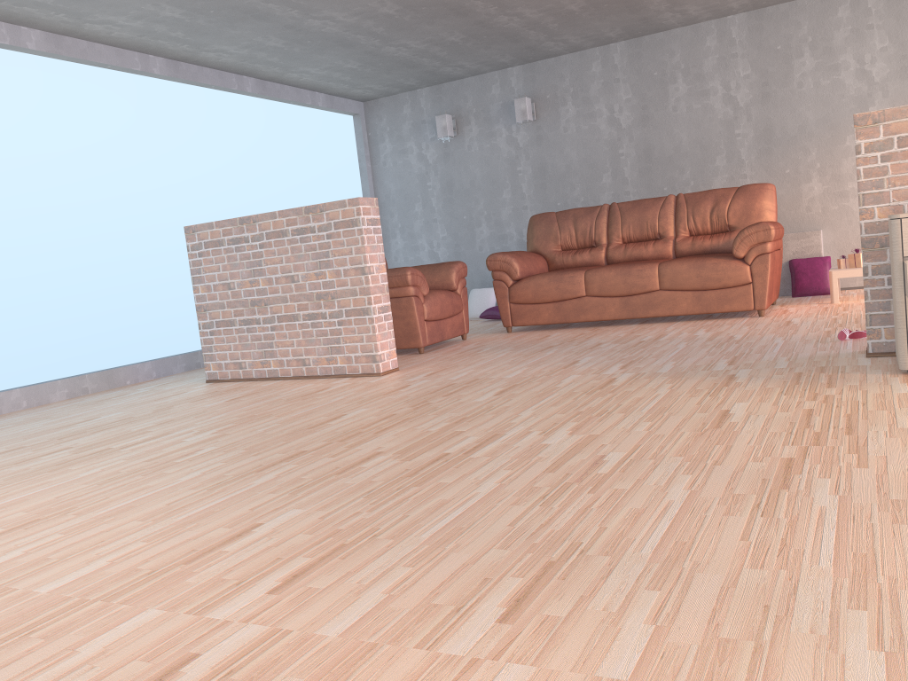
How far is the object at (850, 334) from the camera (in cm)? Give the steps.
Edges: (837, 336), (866, 333)
Physical span ≈ 15.2 cm
Apparent span = sqrt((866 - 837)^2 + (336 - 333)^2) = 29 px
Focal length ≈ 790 px
Depth = focal length * physical span / apparent span = 790 * 15.2 / 29 = 414.1 cm
